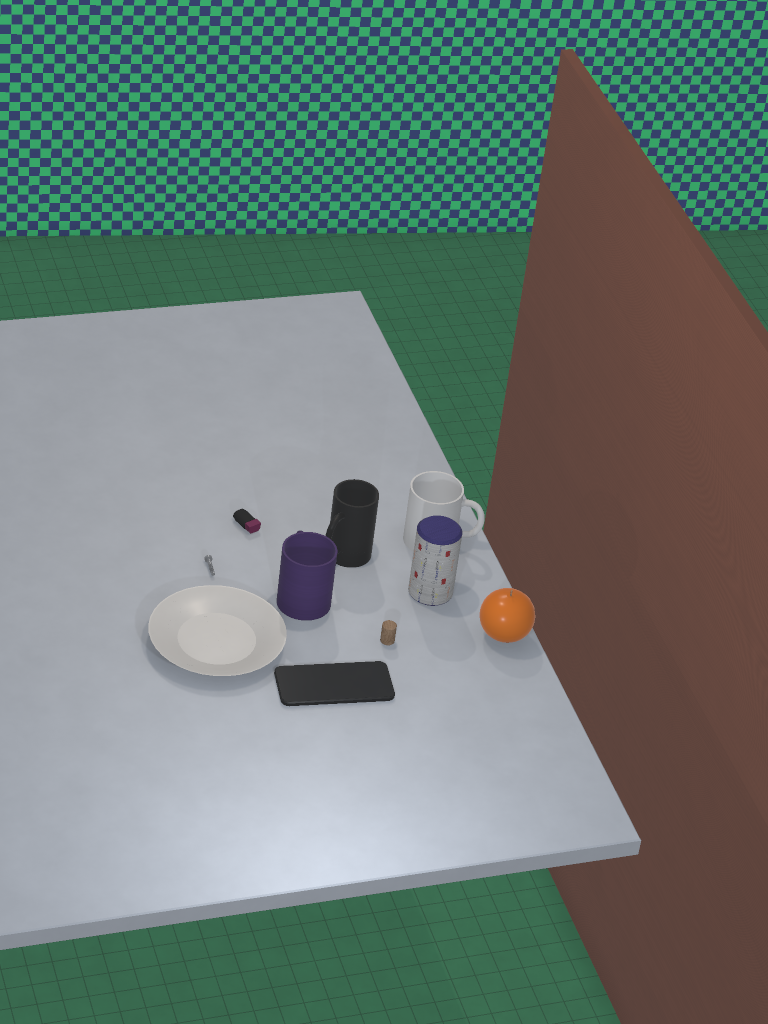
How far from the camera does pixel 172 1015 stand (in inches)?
182.26

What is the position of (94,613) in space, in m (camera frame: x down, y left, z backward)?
(0.144, 0.412, -3.972)

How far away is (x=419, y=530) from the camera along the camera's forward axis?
400.4 cm

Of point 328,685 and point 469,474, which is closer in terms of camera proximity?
point 328,685

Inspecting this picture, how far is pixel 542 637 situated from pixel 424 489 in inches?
31.39

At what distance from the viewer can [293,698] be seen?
12.675ft

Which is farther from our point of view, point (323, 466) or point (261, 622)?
point (323, 466)

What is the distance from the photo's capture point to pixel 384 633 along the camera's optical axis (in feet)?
13.03

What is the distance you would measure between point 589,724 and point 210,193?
2164 millimetres

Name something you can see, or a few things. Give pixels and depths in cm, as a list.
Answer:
- mug [438,502]: 418.5 cm
- cylinder [388,632]: 396.8 cm

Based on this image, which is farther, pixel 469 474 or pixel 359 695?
pixel 469 474

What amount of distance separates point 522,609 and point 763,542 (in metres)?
0.36

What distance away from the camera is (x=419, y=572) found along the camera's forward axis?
13.225ft

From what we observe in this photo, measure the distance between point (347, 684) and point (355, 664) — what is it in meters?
0.04

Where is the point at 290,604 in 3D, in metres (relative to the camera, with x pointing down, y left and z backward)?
(0.132, 0.134, -3.997)

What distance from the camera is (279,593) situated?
4.01 m

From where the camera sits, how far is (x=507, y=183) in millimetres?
6554

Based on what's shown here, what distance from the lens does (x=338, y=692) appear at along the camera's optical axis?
12.739 ft
